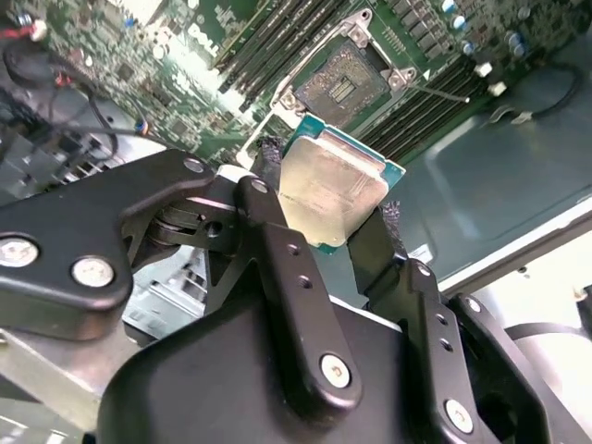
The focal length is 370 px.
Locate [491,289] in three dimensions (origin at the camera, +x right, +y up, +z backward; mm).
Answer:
(202, -71, -373)

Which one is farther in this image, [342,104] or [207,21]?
[342,104]

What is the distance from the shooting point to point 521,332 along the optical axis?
0.336 meters

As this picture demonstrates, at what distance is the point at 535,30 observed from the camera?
0.264 m

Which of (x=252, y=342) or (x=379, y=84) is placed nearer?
(x=252, y=342)

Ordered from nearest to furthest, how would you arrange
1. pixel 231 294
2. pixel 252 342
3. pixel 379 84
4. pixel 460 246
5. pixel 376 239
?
pixel 252 342, pixel 231 294, pixel 376 239, pixel 460 246, pixel 379 84

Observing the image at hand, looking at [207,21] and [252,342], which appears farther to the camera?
[207,21]

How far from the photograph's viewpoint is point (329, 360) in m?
0.063

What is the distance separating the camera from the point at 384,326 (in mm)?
90

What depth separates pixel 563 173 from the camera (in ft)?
0.682

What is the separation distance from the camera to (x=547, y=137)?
0.768 ft

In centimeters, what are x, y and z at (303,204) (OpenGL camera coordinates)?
(0.4, 0.6, -14.7)

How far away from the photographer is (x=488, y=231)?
0.220 meters

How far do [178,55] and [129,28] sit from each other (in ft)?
0.127

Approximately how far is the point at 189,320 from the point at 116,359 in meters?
0.295

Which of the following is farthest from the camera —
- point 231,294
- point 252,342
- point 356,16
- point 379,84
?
point 379,84

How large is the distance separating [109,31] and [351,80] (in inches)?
7.39

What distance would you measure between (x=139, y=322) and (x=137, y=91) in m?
0.207

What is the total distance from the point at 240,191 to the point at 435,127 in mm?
249

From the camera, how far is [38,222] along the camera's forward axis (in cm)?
6.4

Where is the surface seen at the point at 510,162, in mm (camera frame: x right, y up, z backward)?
(145, 39, -245)

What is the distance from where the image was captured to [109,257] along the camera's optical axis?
6.5 cm

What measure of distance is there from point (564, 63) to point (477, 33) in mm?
63
